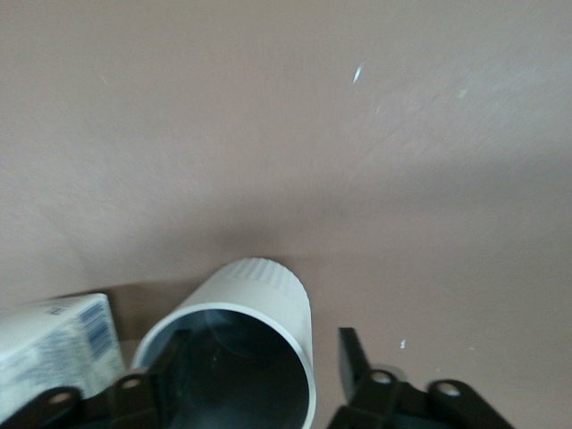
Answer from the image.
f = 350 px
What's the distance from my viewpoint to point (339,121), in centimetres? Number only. 22.0
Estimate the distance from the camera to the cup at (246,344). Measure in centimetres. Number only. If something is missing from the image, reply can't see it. 22.4
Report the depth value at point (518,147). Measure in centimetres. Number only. 21.3
